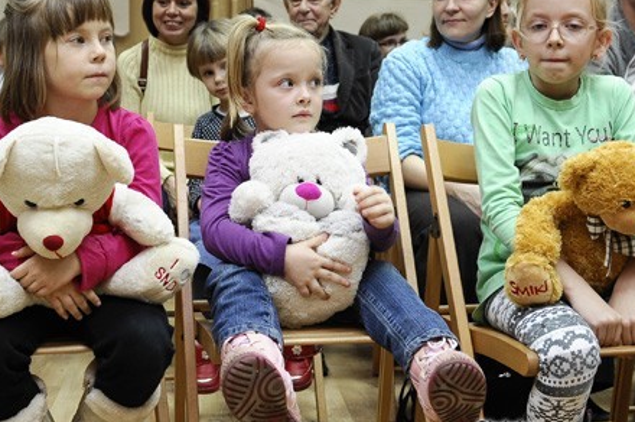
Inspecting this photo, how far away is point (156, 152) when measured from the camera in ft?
6.05

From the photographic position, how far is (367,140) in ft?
6.90

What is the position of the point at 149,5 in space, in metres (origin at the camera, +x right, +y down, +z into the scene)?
(-0.59, -0.72, 3.28)

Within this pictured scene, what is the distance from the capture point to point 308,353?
94.8 inches

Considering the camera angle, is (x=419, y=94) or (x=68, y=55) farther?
(x=419, y=94)

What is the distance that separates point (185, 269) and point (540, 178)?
79 centimetres

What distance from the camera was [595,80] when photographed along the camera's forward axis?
207cm

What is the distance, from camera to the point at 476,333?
1866 mm

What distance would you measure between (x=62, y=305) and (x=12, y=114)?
0.42 m

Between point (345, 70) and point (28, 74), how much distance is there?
1597 mm

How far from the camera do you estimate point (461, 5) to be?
2580 mm

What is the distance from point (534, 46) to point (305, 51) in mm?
481

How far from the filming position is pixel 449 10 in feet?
8.46

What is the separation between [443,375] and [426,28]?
358 centimetres

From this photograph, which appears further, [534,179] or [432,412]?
[534,179]

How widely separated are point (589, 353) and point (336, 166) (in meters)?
0.58

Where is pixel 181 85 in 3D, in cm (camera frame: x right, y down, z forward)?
(-45, -41, 313)

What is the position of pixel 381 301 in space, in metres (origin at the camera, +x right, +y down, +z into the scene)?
(0.12, 0.17, 1.76)

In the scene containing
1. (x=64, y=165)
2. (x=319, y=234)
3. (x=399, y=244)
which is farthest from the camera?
(x=399, y=244)

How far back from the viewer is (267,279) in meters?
1.78

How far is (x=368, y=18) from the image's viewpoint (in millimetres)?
4485

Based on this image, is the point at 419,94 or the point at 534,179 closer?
the point at 534,179

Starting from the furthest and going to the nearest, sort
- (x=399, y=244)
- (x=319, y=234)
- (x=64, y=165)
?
1. (x=399, y=244)
2. (x=319, y=234)
3. (x=64, y=165)
